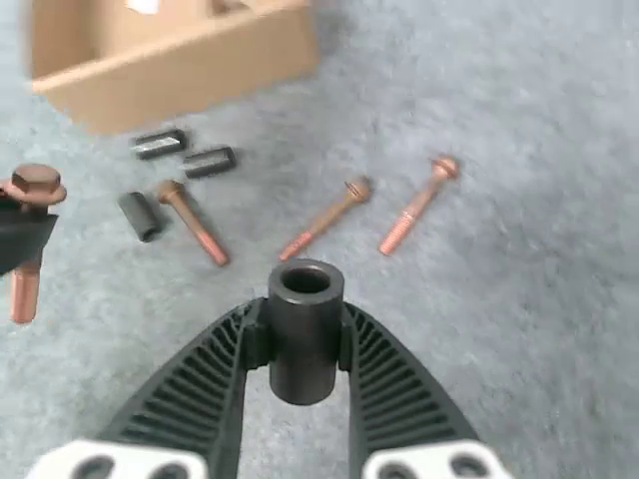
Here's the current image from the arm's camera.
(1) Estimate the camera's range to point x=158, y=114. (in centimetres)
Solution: about 34.2 centimetres
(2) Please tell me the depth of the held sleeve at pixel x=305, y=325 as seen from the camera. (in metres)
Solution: about 0.114 metres
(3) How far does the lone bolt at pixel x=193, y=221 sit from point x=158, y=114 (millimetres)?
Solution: about 94 millimetres
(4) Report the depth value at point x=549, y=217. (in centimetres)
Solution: about 28.0 centimetres
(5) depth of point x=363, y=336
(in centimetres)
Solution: about 11.7 centimetres
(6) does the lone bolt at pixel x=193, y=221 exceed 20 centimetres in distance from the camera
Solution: yes
